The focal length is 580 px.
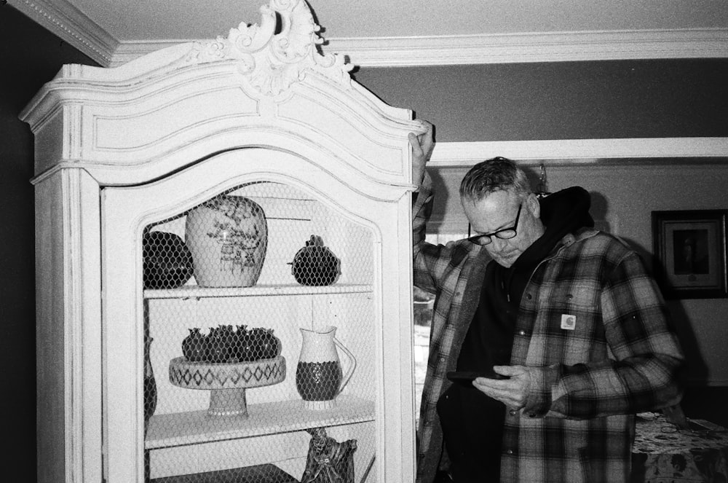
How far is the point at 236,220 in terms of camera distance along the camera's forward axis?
1455 mm

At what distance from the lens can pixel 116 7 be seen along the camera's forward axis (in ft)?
5.53

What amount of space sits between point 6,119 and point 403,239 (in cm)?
105

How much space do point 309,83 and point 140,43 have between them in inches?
34.7

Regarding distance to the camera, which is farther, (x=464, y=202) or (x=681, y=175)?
(x=681, y=175)

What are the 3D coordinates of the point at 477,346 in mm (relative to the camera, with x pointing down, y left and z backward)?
(285, -310, -1574)

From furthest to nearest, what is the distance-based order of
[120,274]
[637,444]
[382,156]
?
[637,444], [382,156], [120,274]

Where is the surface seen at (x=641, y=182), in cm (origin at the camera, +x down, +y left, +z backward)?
(-49, -229, -477)

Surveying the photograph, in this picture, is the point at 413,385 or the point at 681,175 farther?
the point at 681,175

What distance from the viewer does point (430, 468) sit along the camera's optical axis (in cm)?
162

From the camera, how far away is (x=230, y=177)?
1.39 meters

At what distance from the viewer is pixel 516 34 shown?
6.49 feet

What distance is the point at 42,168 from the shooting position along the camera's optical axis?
4.70 ft

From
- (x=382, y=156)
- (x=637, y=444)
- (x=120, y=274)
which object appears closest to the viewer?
(x=120, y=274)

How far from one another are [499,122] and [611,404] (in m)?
1.10

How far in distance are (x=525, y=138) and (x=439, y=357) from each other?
90cm

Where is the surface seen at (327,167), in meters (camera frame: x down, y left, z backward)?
(-0.19, 0.09, -1.47)

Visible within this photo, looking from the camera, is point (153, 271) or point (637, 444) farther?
point (637, 444)

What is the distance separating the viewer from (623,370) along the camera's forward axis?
1.33 m

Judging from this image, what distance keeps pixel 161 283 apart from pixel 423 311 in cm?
361

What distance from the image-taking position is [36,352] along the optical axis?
59.6 inches

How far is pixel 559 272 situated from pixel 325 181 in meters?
0.65

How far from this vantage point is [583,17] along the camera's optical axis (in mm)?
1846
